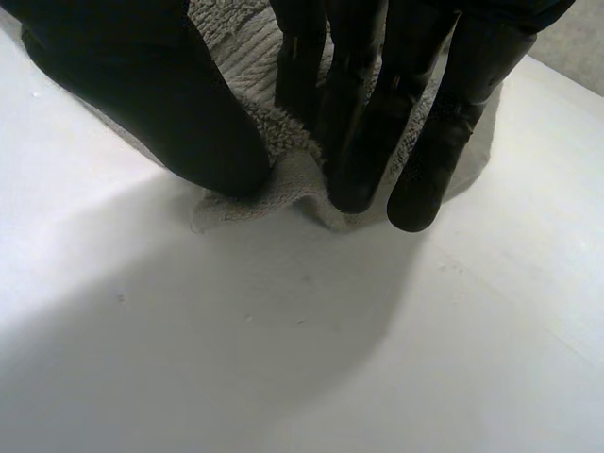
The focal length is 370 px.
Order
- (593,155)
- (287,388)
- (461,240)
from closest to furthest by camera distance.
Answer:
(287,388) < (461,240) < (593,155)

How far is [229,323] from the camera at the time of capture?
0.191m

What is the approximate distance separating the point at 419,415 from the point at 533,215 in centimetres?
18.9

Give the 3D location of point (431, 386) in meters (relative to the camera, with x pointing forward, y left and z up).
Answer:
(0.196, -0.070, -0.086)

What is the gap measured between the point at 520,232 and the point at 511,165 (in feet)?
0.246

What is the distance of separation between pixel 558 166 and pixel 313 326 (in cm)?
28.8

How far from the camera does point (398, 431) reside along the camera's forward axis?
0.590 feet

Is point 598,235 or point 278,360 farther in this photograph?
point 598,235

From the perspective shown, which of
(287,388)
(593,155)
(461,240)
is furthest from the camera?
(593,155)

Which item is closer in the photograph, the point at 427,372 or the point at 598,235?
the point at 427,372

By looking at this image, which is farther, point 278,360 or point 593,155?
point 593,155

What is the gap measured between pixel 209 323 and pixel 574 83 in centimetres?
57.7

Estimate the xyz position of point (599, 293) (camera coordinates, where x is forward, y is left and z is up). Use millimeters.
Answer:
(257, -210, -49)

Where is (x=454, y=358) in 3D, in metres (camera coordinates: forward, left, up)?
(0.207, -0.087, -0.075)

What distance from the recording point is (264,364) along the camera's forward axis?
7.23 inches

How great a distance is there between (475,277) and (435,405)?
8.8cm

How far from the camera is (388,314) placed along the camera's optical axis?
8.35 inches

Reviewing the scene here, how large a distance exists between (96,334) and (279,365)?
8.9 cm

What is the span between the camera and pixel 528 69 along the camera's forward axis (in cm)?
48.3

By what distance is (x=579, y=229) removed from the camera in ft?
0.951

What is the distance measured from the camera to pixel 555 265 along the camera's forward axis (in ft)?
0.862

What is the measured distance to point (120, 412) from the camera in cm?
16.1

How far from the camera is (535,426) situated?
19.5cm
